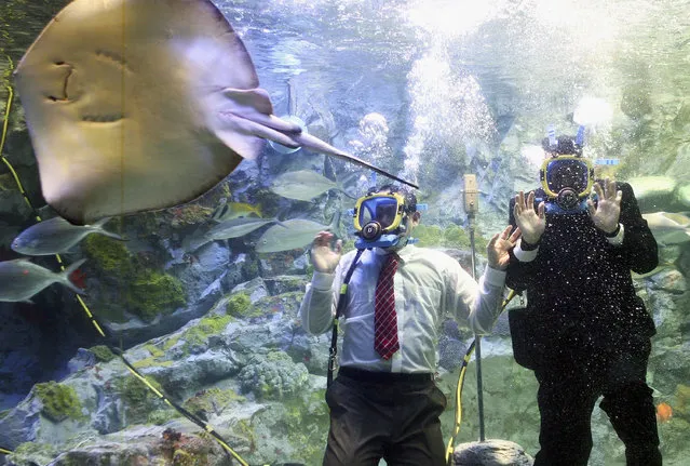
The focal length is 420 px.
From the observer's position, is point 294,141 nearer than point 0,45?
Yes

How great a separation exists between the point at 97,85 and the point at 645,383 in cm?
339

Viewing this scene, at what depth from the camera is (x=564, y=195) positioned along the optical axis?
2715 millimetres

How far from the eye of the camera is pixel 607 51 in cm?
976

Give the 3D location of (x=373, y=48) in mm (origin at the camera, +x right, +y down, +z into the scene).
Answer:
(699, -4594, 10352)

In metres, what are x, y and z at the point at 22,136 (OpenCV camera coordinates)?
(-4.61, -1.37, 5.94)

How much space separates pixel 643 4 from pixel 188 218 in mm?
8910

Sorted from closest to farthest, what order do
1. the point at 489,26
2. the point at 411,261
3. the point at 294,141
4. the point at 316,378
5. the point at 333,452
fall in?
the point at 294,141
the point at 333,452
the point at 411,261
the point at 316,378
the point at 489,26

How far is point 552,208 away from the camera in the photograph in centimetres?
281

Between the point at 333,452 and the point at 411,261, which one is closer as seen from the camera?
the point at 333,452

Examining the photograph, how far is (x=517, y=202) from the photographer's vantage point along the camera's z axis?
2.69 metres

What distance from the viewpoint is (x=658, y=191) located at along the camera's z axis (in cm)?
732

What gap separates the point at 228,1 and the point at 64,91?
7209mm

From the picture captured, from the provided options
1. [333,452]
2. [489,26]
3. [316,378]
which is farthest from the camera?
[489,26]

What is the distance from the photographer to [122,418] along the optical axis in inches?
209

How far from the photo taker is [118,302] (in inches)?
253

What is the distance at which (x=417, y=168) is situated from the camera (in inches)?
432

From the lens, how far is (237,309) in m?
6.29

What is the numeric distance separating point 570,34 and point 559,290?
862cm

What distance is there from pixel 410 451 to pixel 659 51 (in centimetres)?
1102

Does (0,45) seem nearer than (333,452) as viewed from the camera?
No

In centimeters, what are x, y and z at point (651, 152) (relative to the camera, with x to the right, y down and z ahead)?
(673, -175, 912)

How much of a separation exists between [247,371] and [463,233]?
442 centimetres
